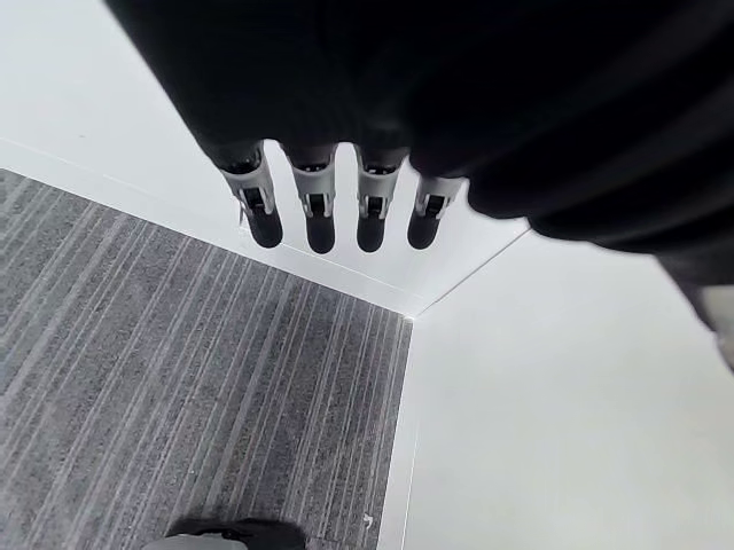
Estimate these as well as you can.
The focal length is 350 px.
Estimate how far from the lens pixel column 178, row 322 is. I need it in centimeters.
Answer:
The camera is 61.3 centimeters from pixel column 178, row 322.
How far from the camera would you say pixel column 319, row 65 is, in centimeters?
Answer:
I'd say 6.2 centimeters.
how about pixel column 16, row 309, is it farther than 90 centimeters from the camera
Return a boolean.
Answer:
False
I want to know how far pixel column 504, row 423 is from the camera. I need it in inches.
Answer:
About 14.4 inches.
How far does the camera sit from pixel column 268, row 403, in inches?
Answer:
It's 23.8 inches away.
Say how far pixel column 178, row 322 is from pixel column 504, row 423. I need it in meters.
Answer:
Straight line: 0.547 meters.
